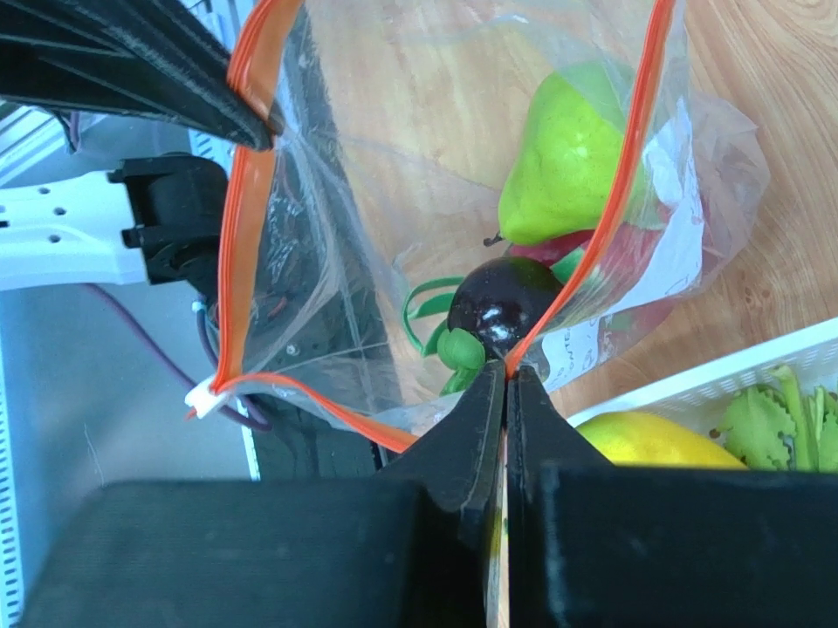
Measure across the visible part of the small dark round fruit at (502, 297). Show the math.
Actual span: about 5.2 cm
Opposite edges: (474, 335), (532, 259)
Apparent span = sqrt((532 - 474)^2 + (335 - 259)^2) = 96 px
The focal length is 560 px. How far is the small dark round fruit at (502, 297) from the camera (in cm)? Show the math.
Depth = focal length * actual span / apparent span = 560 * 5.2 / 96 = 30.3 cm
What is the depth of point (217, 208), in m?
0.390
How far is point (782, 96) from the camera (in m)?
0.370
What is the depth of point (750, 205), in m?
0.367
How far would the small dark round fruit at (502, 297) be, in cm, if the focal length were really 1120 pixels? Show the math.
Depth = focal length * actual span / apparent span = 1120 * 5.2 / 96 = 60.7 cm
